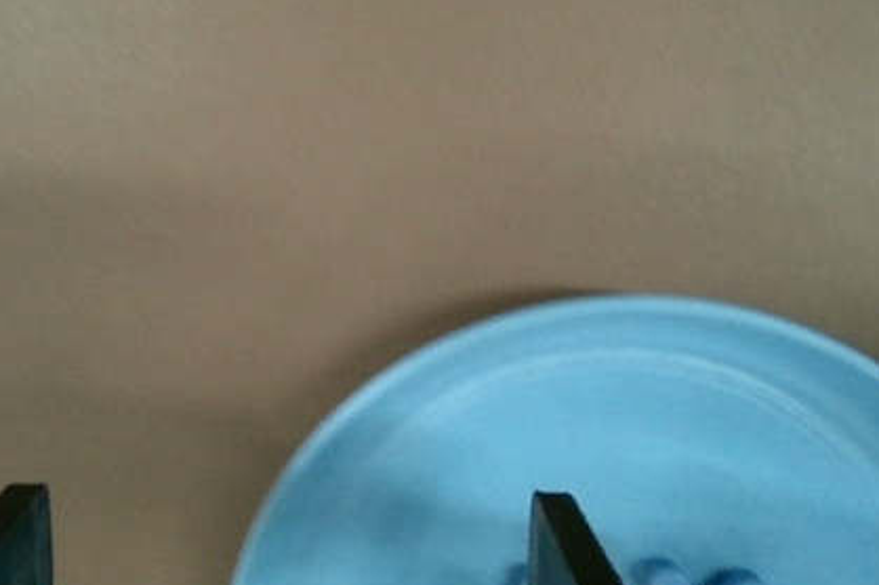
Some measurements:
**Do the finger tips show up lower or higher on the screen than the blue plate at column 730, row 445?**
lower

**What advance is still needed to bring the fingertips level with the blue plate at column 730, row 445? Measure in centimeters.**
~4.0 centimeters

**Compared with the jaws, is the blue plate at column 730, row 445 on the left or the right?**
right

